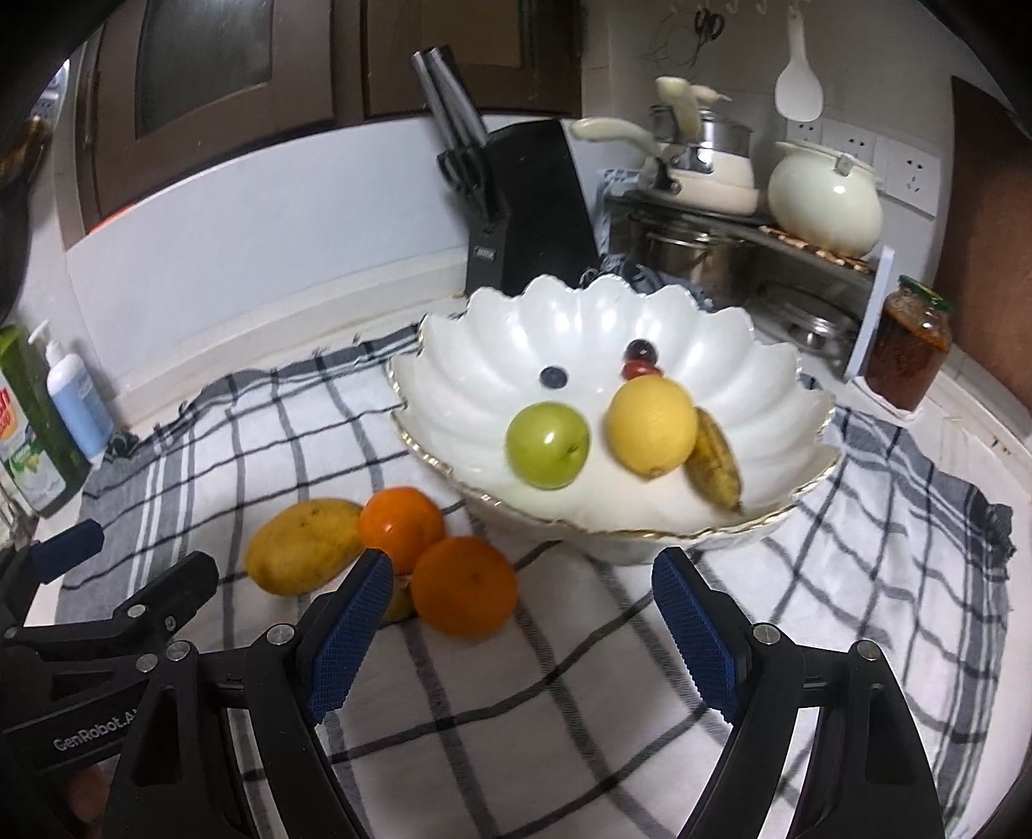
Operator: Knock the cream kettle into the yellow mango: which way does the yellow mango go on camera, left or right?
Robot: left
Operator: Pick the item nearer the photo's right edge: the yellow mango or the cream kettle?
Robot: the cream kettle
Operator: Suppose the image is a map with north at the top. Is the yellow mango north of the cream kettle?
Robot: no
